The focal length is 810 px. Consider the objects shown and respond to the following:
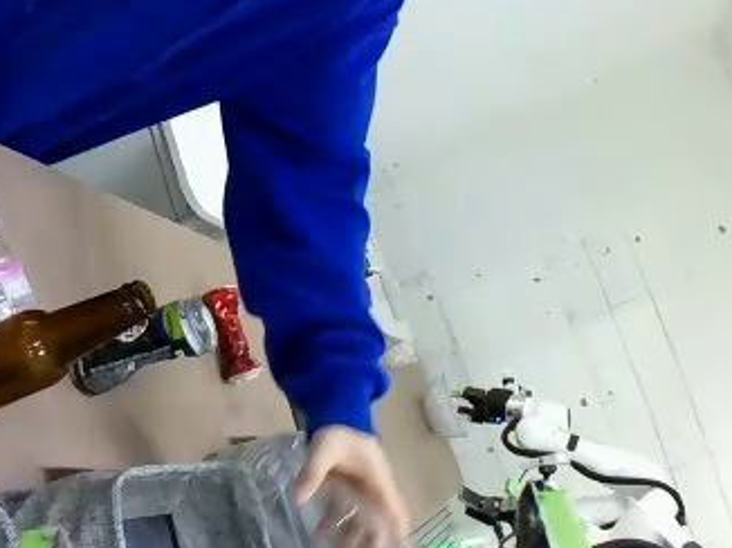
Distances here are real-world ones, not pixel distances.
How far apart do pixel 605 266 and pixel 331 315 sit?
2949 mm

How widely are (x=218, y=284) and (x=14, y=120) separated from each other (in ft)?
1.64

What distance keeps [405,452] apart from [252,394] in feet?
4.08

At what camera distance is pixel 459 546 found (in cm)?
235.8

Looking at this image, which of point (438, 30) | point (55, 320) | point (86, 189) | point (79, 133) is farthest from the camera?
point (438, 30)

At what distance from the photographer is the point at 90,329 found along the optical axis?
1.586 feet

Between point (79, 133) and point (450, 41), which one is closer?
point (79, 133)

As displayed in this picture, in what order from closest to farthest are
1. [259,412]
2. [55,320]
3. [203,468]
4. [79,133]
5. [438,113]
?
[55,320], [203,468], [79,133], [259,412], [438,113]

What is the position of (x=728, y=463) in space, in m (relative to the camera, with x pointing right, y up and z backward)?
(1.603, -0.803, -3.270)

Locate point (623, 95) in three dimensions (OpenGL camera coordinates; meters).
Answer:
(1.193, 0.821, -3.584)

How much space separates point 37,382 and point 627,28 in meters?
3.17

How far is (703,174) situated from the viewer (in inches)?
136.01

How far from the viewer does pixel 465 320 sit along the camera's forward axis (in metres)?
3.66

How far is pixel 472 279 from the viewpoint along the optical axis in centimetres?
367.3

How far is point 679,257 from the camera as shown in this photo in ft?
11.29

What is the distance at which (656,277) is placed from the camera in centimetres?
345.7

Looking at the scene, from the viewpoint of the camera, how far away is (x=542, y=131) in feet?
12.01

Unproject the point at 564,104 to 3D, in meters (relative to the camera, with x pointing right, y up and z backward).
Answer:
(0.926, 0.782, -3.650)

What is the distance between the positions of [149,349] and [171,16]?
29.2 cm

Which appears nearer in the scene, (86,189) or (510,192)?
(86,189)

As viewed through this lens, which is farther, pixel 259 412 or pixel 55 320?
pixel 259 412

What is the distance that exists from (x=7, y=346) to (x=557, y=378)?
127.68 inches

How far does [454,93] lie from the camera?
328.6cm
